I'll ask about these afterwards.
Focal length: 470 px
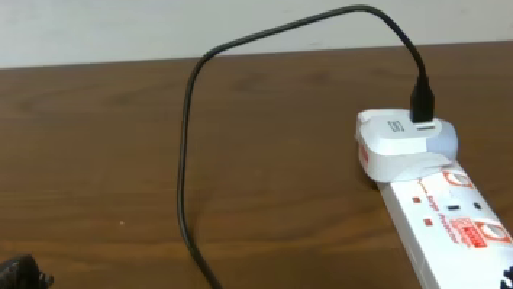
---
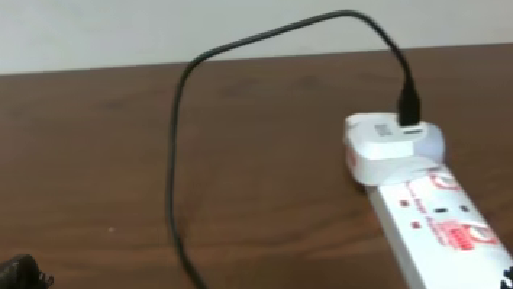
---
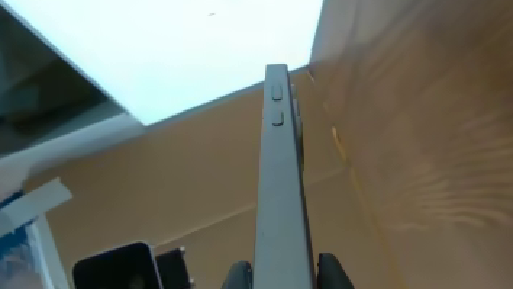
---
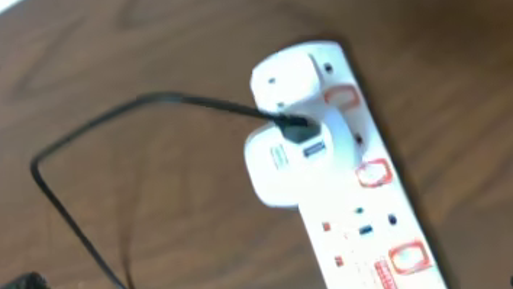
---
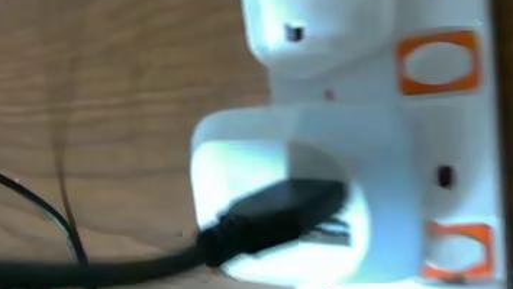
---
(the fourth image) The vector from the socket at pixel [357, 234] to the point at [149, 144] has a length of 190mm.
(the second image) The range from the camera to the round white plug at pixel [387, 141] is 332mm.
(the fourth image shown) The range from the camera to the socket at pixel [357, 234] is 288mm.
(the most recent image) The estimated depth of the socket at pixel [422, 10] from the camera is 123mm.
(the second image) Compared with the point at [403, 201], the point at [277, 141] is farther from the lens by 116mm.
